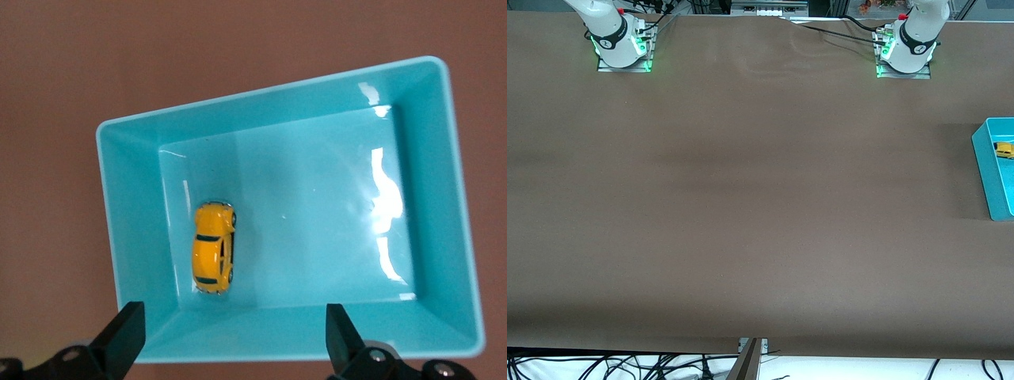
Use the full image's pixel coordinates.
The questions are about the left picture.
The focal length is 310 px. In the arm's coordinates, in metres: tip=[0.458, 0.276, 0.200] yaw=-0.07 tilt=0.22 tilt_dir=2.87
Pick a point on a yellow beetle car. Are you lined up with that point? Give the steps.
Yellow beetle car: pixel (213, 258)
Spot straight below the gripper: (284, 237)
Gap right in the image ≈ -0.075 m
Gap up in the image ≈ -0.018 m
Image right, in the arm's axes = (cos(yaw), sin(yaw)) = (cos(-0.07), sin(-0.07)) = (0.998, -0.070)
Image up, in the arm's axes = (-sin(yaw), cos(yaw)) = (0.070, 0.998)
Move = gap right · image right + gap up · image up = -0.075 · (0.998, -0.070) + (-0.018) · (0.070, 0.998) = (-0.076, -0.013) m
New position = tip + move = (0.458, 0.276) + (-0.076, -0.013) = (0.382, 0.263) m
Distance to move = √((-0.076)² + (-0.013)²) = 0.077 m
Lined up (within 0.02 m)? 0.077 ≥ 0.02, so no
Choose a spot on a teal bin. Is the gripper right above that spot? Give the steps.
Teal bin: pixel (127, 237)
Spot straight below the gripper: (284, 237)
Gap right in the image ≈ -0.158 m
Gap up in the image ≈ 0.009 m
Image right, in the arm's axes = (cos(yaw), sin(yaw)) = (cos(-0.07), sin(-0.07)) = (0.998, -0.070)
Image up, in the arm's axes = (-sin(yaw), cos(yaw)) = (0.070, 0.998)
Move = gap right · image right + gap up · image up = -0.158 · (0.998, -0.070) + 0.009 · (0.070, 0.998) = (-0.157, 0.020) m
New position = tip + move = (0.458, 0.276) + (-0.157, 0.020) = (0.301, 0.296) m
Distance to move = √((-0.157)² + 0.020²) = 0.158 m
Lined up (within 0.02 m)? 0.158 ≥ 0.02, so no
